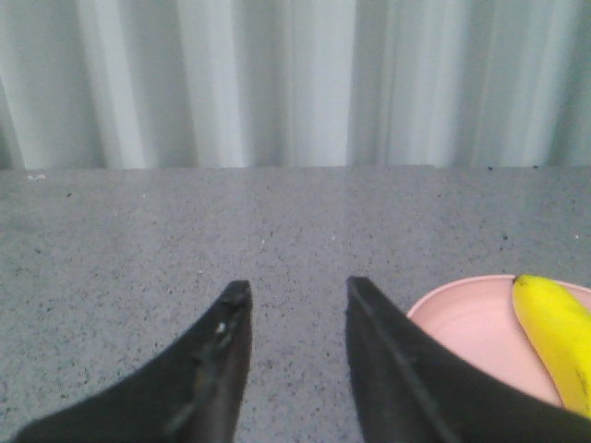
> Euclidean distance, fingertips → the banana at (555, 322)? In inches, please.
10.0 in
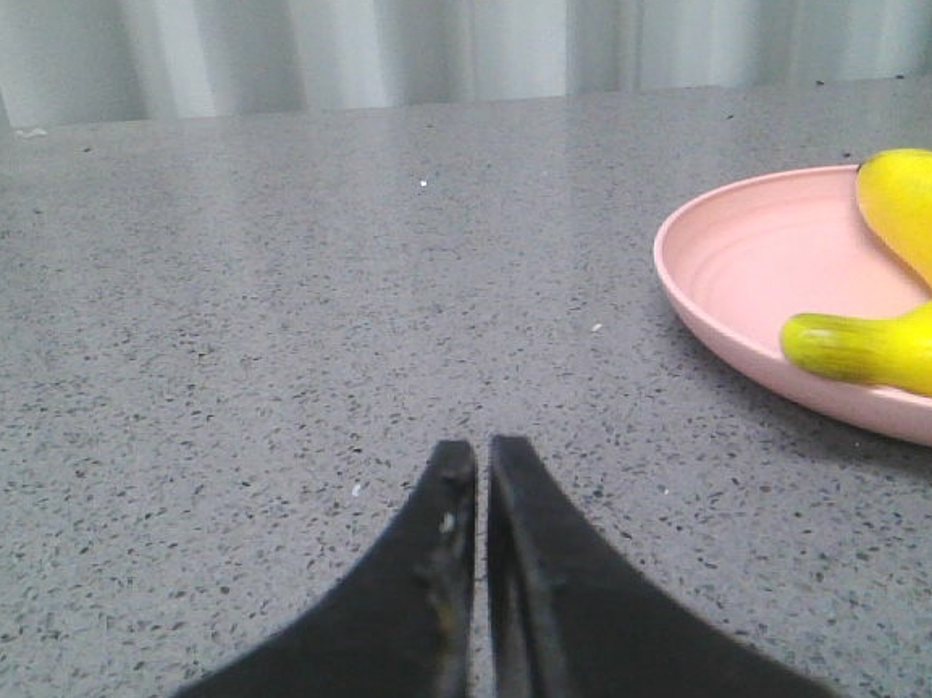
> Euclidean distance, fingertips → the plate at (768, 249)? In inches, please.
10.7 in
